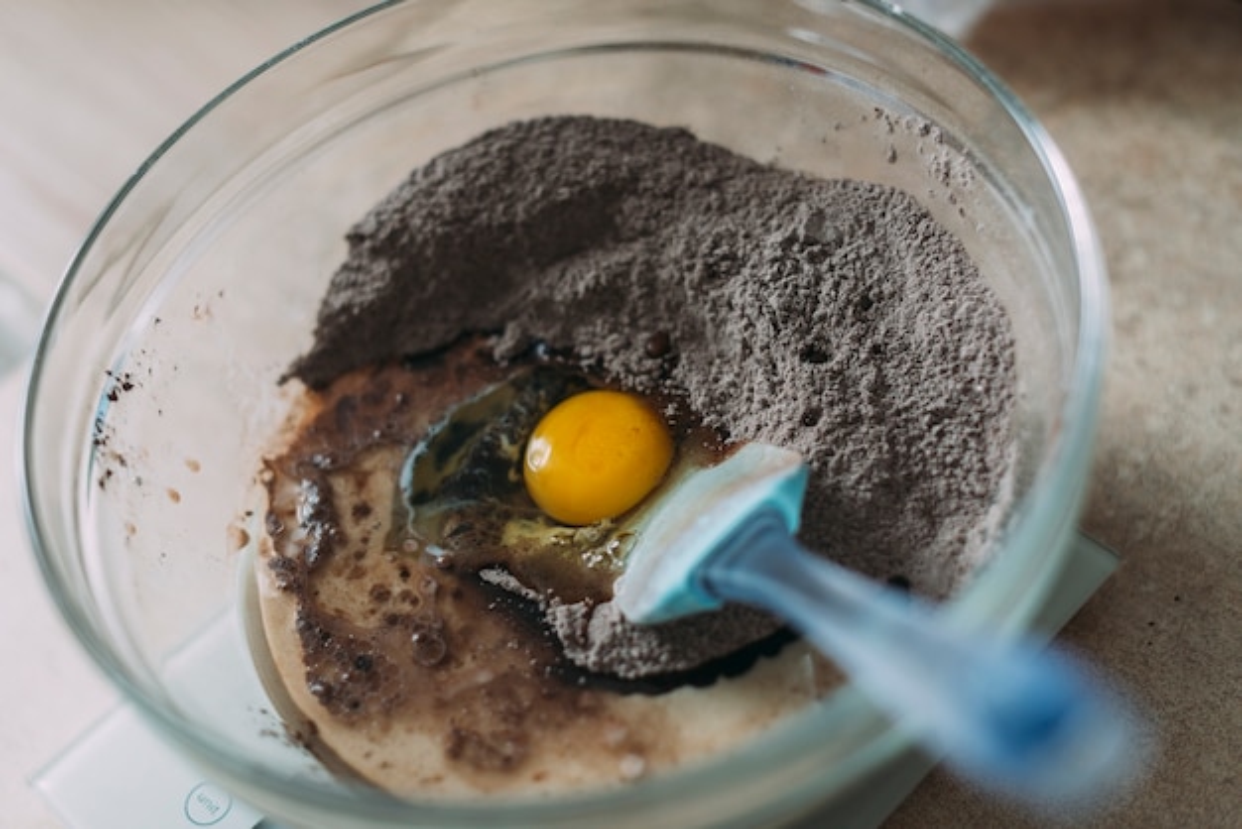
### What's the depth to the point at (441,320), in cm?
56.4 cm.

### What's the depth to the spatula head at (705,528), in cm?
48.1 cm.

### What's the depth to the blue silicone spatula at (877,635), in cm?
41.8 cm.

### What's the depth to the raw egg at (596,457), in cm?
52.6 cm.

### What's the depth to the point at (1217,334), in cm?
56.5 cm.

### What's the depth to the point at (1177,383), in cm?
55.8 cm.

